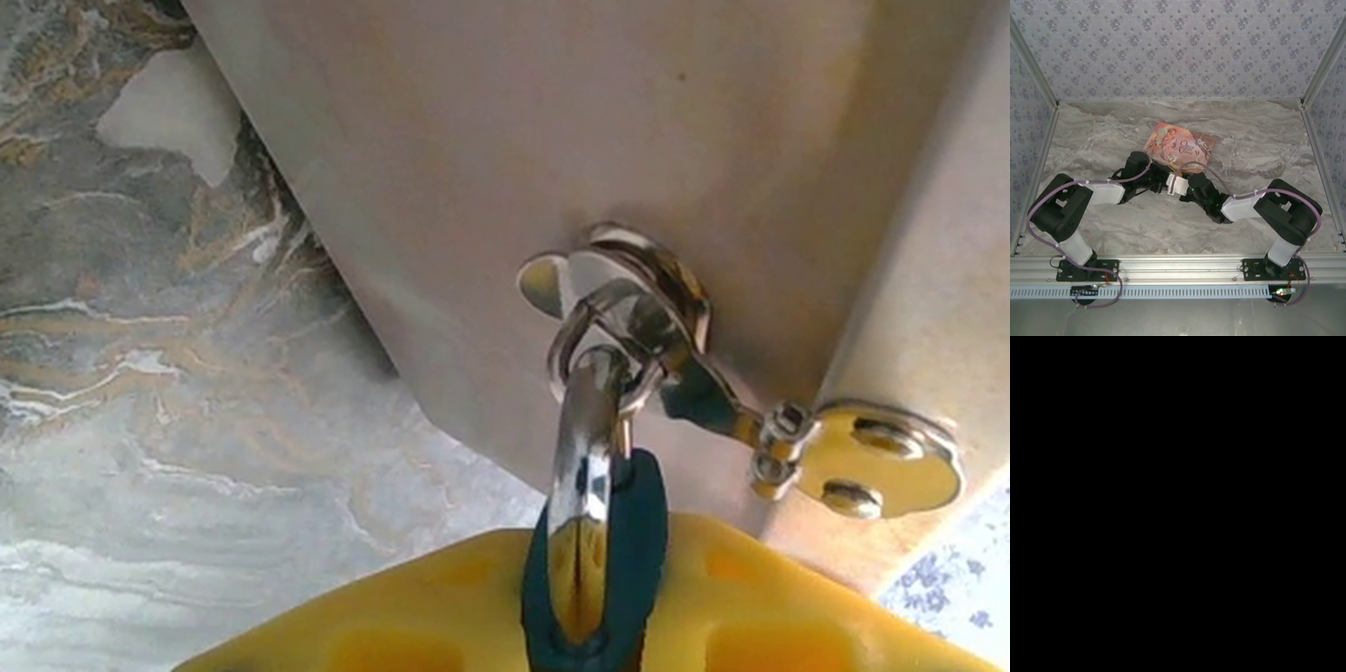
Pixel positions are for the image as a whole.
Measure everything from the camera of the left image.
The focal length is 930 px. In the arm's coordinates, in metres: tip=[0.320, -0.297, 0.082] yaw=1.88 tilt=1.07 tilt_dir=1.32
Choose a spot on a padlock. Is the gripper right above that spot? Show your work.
Padlock: at (635, 546)
Going straight down, the gripper lands at: (138, 284)
Error right in the image ≈ 0.000 m
Error up in the image ≈ 0.019 m (measured parallel to the ground, though from here the point appears below the landing spot)
Image right, in the arm's axes = (cos(yaw), sin(yaw)) = (cos(1.88), sin(1.88)) = (-0.304, 0.953)
Image up, in the arm's axes = (-sin(yaw), cos(yaw)) = (-0.953, -0.304)
Move = error right × image right + error up × image up = 0.000 × (-0.304, 0.953) + 0.019 × (-0.953, -0.304) = (-0.018, -0.006) m
Goal = tip + move = (0.320, -0.297) + (-0.018, -0.006) = (0.302, -0.303) m
Length of the move = √((-0.018)² + (-0.006)²) = 0.019 m
Lined up (within 0.02 m)? 0.019 < 0.02, so yes
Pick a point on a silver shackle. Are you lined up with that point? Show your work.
Silver shackle: at (581, 430)
Going straight down, the gripper lands at: (138, 284)
Error right in the image ≈ 0.003 m
Error up in the image ≈ 0.028 m (measured parallel to the ground, though from here the point appears below the landing spot)
Image right, in the arm's axes = (cos(yaw), sin(yaw)) = (cos(1.88), sin(1.88)) = (-0.304, 0.953)
Image up, in the arm's axes = (-sin(yaw), cos(yaw)) = (-0.953, -0.304)
Move = error right × image right + error up × image up = 0.003 × (-0.304, 0.953) + 0.028 × (-0.953, -0.304) = (-0.028, -0.006) m
Goal = tip + move = (0.320, -0.297) + (-0.028, -0.006) = (0.292, -0.303) m
Length of the move = √((-0.028)² + (-0.006)²) = 0.029 m
Lined up (within 0.02 m)? 0.029 ≥ 0.02, so no
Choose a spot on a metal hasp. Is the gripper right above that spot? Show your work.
Metal hasp: at (872, 461)
Going straight down, the gripper lands at: (138, 284)
Error right in the image ≈ 0.013 m
Error up in the image ≈ 0.027 m (measured parallel to the ground, though from here the point appears below the landing spot)
Image right, in the arm's axes = (cos(yaw), sin(yaw)) = (cos(1.88), sin(1.88)) = (-0.304, 0.953)
Image up, in the arm's axes = (-sin(yaw), cos(yaw)) = (-0.953, -0.304)
Move = error right × image right + error up × image up = 0.013 × (-0.304, 0.953) + 0.027 × (-0.953, -0.304) = (-0.030, 0.004) m
Goal = tip + move = (0.320, -0.297) + (-0.030, 0.004) = (0.290, -0.293) m
Length of the move = √((-0.030)² + 0.004²) = 0.030 m
Lined up (within 0.02 m)? 0.030 ≥ 0.02, so no
